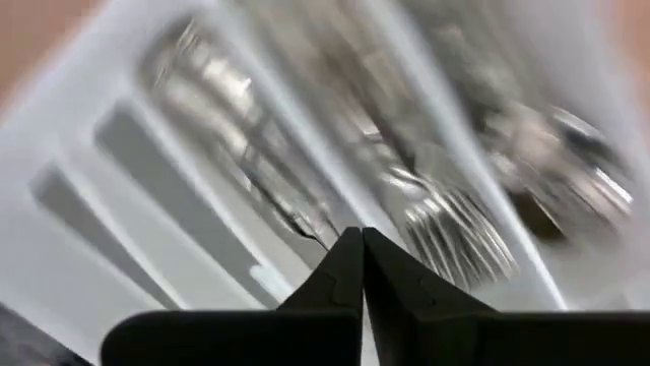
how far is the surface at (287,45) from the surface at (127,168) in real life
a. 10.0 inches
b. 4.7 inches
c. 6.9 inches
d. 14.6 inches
b
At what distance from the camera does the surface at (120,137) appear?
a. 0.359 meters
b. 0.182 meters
b
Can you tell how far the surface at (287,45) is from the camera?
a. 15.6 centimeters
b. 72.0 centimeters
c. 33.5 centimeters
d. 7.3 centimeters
a
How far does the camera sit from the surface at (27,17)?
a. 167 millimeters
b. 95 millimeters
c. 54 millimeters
a
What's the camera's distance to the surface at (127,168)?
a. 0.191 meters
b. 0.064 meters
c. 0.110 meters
a
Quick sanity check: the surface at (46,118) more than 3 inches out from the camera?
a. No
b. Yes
b
